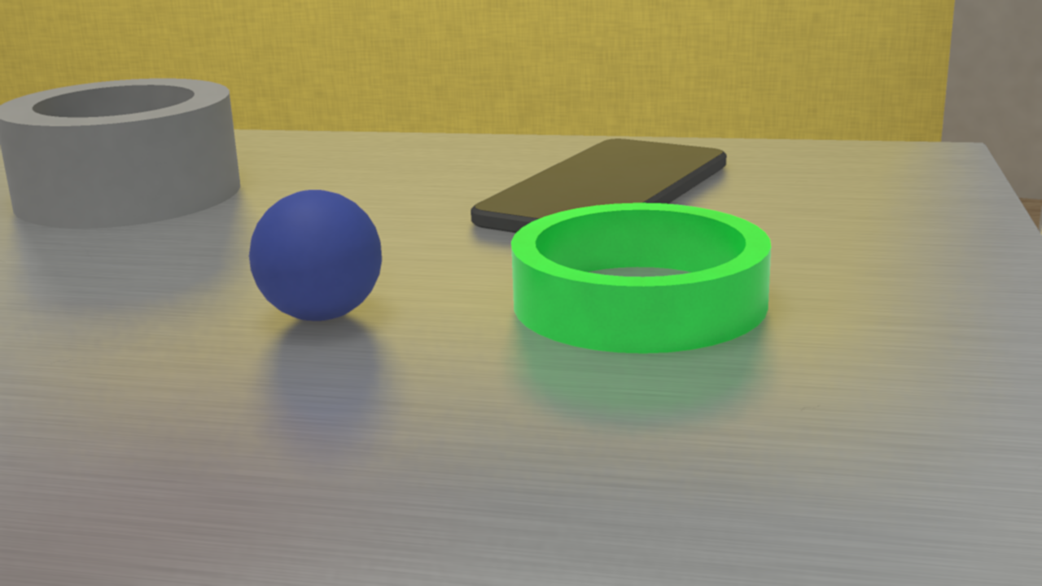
hey which is further back, the phone at (x=601, y=181) or the ball at (x=315, y=255)
phone
What's the z-distance of point (x=750, y=317) from the camera in cm? Leave out the unit.
41.0
The phone at (x=601, y=181) and the ball at (x=315, y=255): distance in cm? Leave out the unit.
19.6
Find the depth of point (x=650, y=348). Give it in cm. Leave out the unit.
39.6
does point (x=54, y=152) sit closer to the lens than point (x=562, y=333) does
No
Estimate the camera's range to point (x=676, y=166). Give it in cm. Leave out the unit.
58.5
Tell me the distance from the viewpoint to point (x=666, y=150). Give it in cm. Leave out the unit.
61.3
What's the spatial distance between point (x=245, y=153) and point (x=676, y=166) in cm? Leave out the unit.
24.8
